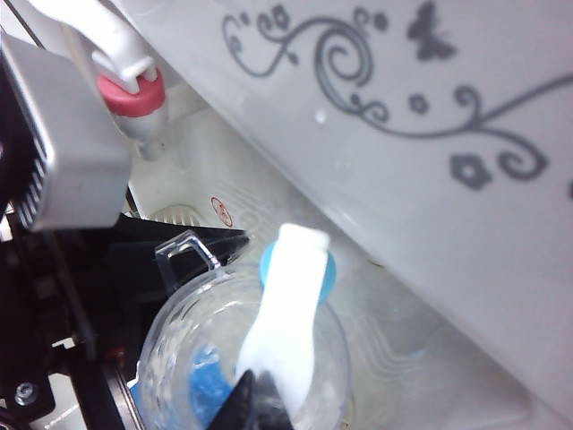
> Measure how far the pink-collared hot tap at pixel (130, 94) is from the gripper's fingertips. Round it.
12 cm.
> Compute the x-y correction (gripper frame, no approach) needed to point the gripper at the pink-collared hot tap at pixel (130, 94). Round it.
6 cm left; 4 cm up.
